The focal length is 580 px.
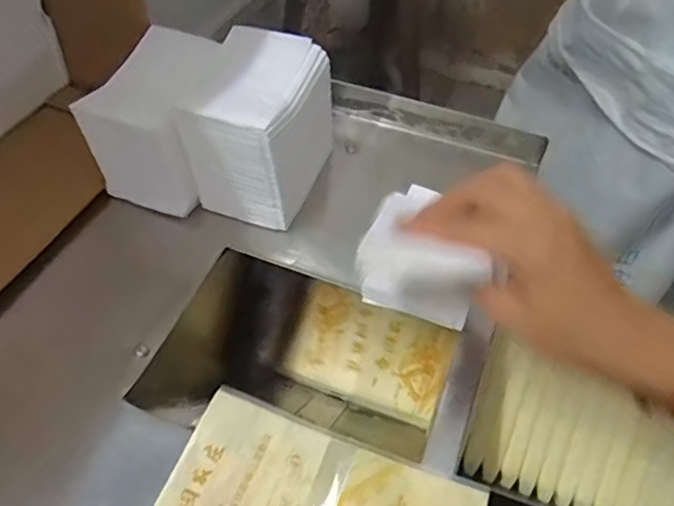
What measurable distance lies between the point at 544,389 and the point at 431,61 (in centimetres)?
156.1

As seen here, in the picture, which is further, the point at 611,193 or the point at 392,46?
the point at 392,46

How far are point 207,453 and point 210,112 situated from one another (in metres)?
0.20

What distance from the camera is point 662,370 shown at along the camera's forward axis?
293 mm

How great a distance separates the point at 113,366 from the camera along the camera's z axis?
360mm

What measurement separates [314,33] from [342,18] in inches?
10.91

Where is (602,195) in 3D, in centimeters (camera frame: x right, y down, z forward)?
(37.7, -8.2, 82.8)

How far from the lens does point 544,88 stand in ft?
3.06

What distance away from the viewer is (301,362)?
519 millimetres

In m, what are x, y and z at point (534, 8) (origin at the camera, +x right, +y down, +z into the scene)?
(0.531, -0.658, 1.569)

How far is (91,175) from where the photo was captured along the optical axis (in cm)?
44.2

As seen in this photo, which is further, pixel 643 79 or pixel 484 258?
pixel 643 79

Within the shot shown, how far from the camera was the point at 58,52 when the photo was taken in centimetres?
48.9

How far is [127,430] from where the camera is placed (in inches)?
13.10

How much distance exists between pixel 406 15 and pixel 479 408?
1126mm

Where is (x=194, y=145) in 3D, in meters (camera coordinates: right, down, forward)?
(-0.094, -0.071, 0.386)

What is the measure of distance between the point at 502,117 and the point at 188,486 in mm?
957

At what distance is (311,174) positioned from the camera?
0.47 meters

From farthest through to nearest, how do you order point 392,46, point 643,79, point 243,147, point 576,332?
point 392,46
point 643,79
point 243,147
point 576,332

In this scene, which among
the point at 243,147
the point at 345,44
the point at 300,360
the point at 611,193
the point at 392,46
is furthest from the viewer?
the point at 345,44

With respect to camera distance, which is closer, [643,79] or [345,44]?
[643,79]

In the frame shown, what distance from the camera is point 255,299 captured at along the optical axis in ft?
1.71

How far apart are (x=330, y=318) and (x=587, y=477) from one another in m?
0.23
